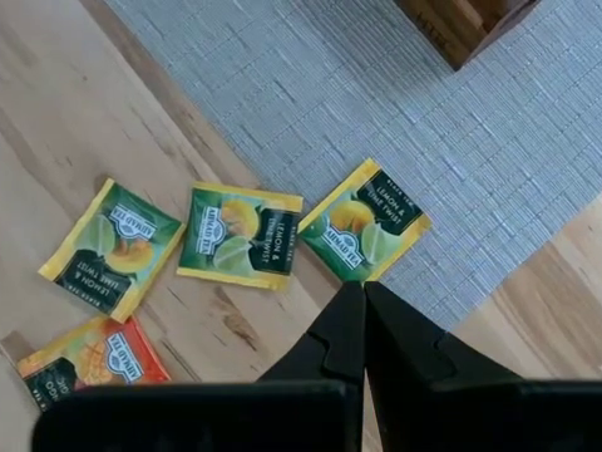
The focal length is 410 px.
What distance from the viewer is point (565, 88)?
0.301m

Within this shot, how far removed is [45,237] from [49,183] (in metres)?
0.037

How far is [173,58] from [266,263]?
16.3cm

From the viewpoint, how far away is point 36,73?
29.7 centimetres

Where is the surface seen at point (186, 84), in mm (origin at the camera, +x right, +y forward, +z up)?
(-82, 297, 101)

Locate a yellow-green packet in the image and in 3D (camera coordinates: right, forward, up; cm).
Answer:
(363, 229), at (4.4, 28.3, -0.2)

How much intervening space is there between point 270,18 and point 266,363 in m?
0.249

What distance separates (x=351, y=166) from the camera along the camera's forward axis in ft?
0.957

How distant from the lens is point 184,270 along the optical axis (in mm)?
279

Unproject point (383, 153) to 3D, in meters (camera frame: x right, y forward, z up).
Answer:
(0.060, 0.293, 0.053)

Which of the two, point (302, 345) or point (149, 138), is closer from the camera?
point (302, 345)

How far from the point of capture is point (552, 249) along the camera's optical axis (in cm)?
28.7

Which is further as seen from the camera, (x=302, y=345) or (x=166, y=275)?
(x=166, y=275)

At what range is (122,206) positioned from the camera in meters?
0.283

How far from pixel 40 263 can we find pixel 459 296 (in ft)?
0.942

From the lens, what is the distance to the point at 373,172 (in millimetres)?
288

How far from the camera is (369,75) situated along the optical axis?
0.300m
